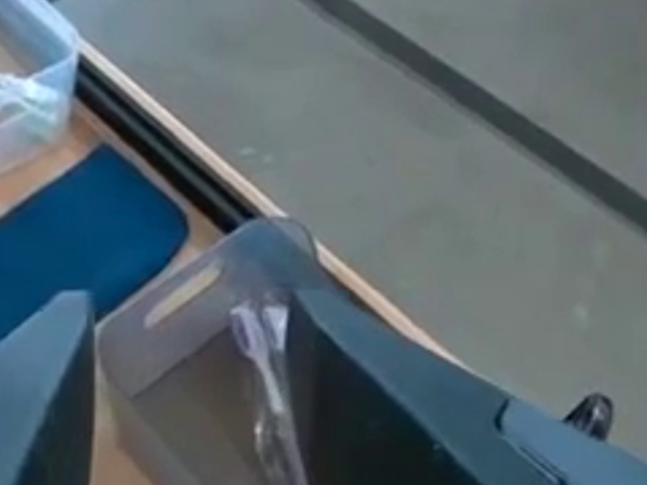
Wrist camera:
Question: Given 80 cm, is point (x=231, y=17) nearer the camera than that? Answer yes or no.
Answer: no

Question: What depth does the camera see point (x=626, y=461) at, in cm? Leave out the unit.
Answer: 7.4

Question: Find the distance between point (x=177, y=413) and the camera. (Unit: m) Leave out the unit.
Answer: 0.488

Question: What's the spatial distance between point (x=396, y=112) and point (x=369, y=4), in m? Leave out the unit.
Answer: 0.338

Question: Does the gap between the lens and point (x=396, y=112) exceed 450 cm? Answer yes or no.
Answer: no

